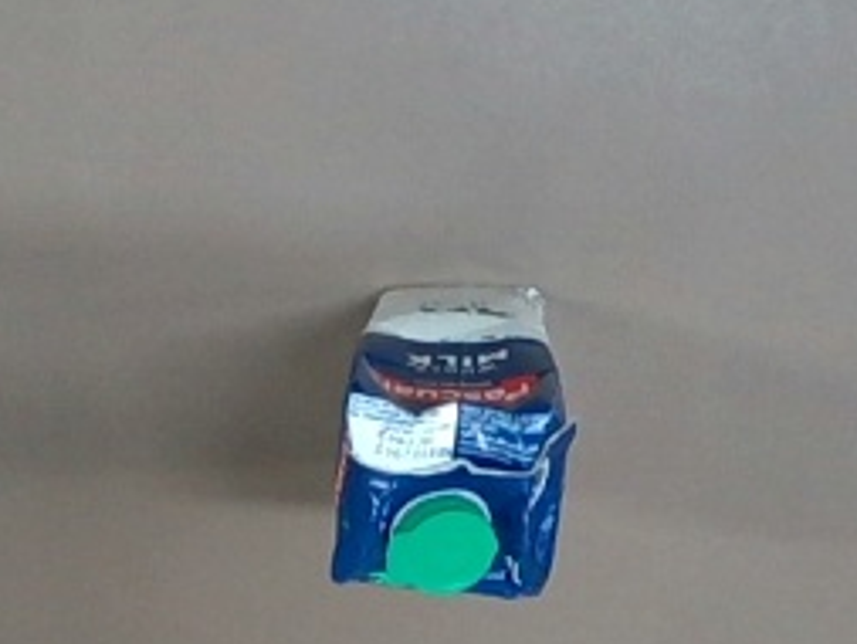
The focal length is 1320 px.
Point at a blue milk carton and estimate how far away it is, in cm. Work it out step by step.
Location: (455, 449)
Edge pixels: (347, 425), (566, 450)
Size in pixels = sqrt((566 - 347)^2 + (450 - 425)^2) = 220 px
Real size ≈ 7.0 cm
Depth = focal length * real size / size in pixels = 1320 * 7.0 / 220 = 42.0 cm
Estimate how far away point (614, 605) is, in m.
0.608
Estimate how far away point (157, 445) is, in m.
0.606
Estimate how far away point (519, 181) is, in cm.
58.5
